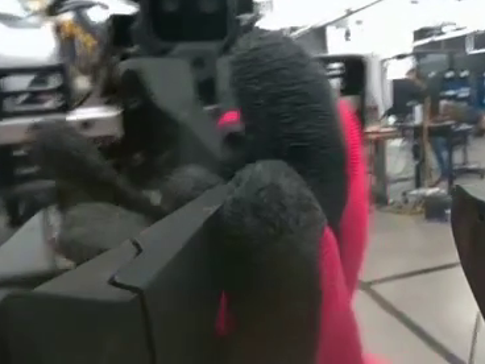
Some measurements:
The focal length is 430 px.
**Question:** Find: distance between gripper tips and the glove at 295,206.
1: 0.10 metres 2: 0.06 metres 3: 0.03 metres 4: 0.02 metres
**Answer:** 3

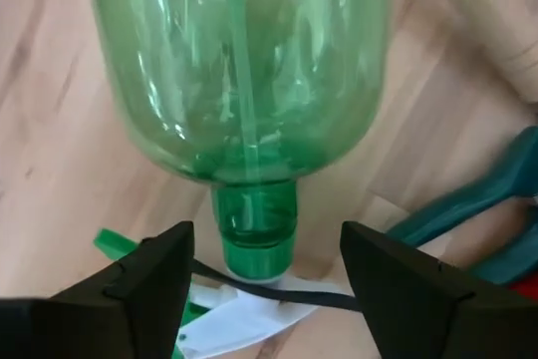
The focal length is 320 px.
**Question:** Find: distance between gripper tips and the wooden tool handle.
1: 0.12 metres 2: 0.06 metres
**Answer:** 1

